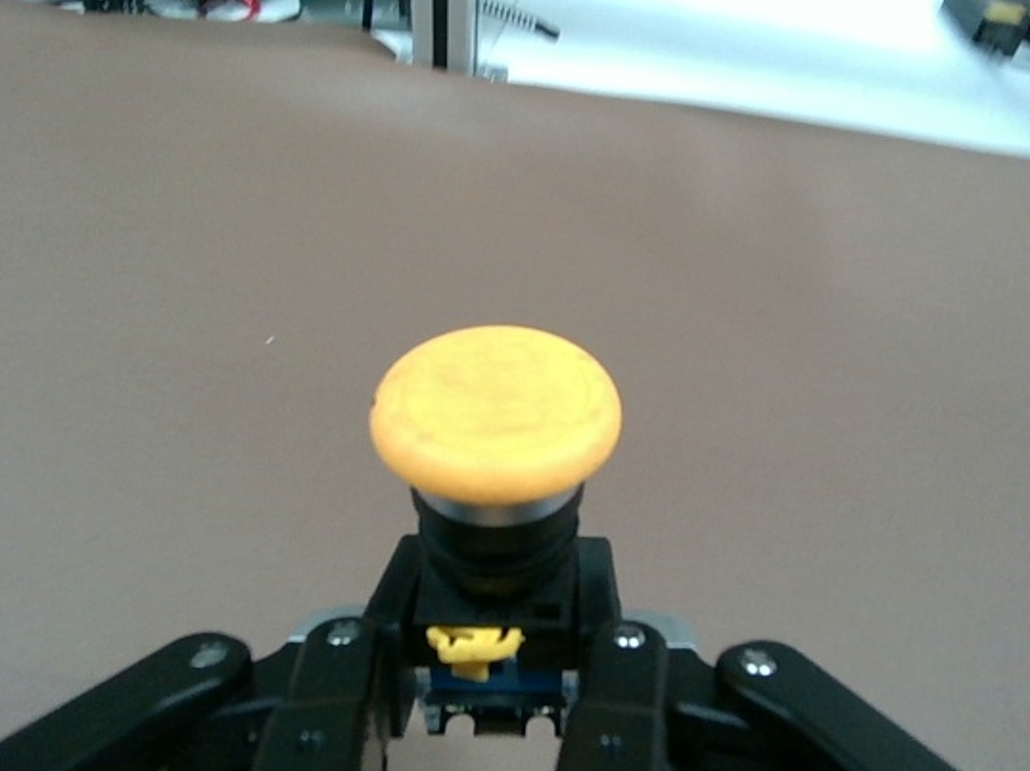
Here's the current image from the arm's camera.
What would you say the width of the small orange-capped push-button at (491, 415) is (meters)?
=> 0.038
